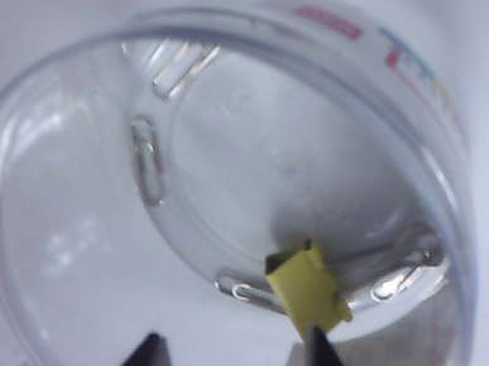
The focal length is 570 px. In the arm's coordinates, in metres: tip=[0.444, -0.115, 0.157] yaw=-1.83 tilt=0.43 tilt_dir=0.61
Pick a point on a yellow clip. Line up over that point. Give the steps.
Yellow clip: pixel (301, 280)
Going straight down, the gripper lands at: (344, 198)
Error right in the image ≈ -0.009 m
Error up in the image ≈ -0.021 m
Image right, in the arm's axes = (cos(yaw), sin(yaw)) = (cos(-1.83), sin(-1.83)) = (-0.256, -0.967)
Image up, in the arm's axes = (-sin(yaw), cos(yaw)) = (0.967, -0.256)
Move = error right × image right + error up × image up = -0.009 × (-0.256, -0.967) + (-0.021) × (0.967, -0.256) = (-0.018, 0.014) m
Target = tip + move = (0.444, -0.115) + (-0.018, 0.014) = (0.426, -0.101) m
Distance to move = √((-0.018)² + 0.014²) = 0.023 m
Lined up to begin with (within 0.02 m)? 0.023 ≥ 0.02, so no
